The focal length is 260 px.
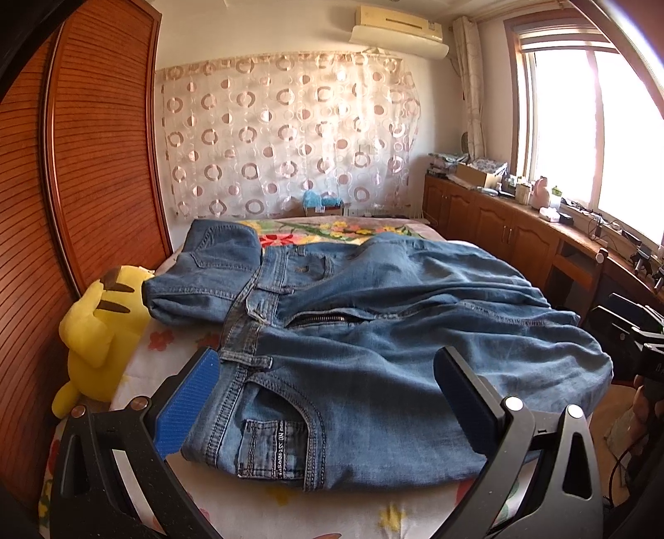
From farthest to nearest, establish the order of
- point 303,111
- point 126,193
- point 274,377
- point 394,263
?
point 303,111
point 126,193
point 394,263
point 274,377

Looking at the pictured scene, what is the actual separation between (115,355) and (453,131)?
8.932ft

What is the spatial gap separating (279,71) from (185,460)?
2.240 meters

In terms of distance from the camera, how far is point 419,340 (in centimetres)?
28.7

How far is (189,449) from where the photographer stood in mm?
154

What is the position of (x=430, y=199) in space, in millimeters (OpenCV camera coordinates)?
(933, -730, 2112)

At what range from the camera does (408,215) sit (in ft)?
7.446

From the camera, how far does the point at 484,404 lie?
0.210ft

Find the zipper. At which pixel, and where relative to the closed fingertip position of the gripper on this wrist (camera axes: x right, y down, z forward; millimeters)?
[324,320], offset (-3, 11, 158)

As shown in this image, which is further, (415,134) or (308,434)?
(415,134)

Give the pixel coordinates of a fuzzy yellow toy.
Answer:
[96,332]

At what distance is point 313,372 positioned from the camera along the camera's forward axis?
0.226 meters

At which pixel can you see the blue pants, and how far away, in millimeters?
[374, 332], 284 millimeters

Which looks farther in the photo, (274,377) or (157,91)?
(157,91)

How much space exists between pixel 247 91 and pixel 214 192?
2.868 ft

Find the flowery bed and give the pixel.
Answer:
(291, 506)

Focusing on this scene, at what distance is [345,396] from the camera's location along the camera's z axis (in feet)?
0.697

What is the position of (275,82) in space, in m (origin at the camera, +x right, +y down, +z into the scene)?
(-0.405, -1.538, 1.532)

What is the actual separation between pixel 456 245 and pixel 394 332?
33.5cm

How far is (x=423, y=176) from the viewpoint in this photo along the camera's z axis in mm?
2106

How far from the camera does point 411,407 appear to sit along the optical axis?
20.1cm
